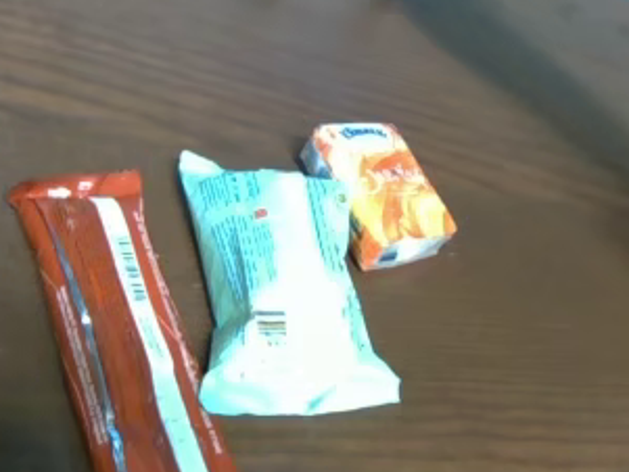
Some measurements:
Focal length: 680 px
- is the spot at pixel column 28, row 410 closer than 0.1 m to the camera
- No.
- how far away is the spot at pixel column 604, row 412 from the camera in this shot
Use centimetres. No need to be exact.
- 34 cm.
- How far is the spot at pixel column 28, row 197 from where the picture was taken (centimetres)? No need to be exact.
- 27 cm.
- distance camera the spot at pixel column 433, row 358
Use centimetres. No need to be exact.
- 32 cm.
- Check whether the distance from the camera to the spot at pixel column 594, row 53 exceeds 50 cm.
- Yes.
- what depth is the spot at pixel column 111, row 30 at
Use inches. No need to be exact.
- 14 in.
